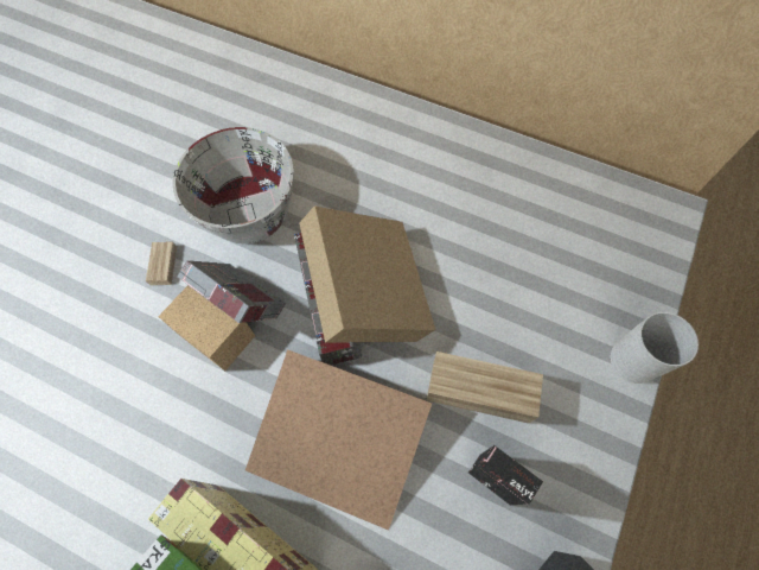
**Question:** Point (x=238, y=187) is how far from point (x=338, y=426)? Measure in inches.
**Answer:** 12.7 inches

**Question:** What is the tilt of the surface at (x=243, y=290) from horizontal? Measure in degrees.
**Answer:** 62 deg

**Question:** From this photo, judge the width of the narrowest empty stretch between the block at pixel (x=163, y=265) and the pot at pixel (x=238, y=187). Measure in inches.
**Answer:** 1.6 inches

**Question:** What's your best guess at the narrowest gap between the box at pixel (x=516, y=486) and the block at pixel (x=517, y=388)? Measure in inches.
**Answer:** 1.6 inches

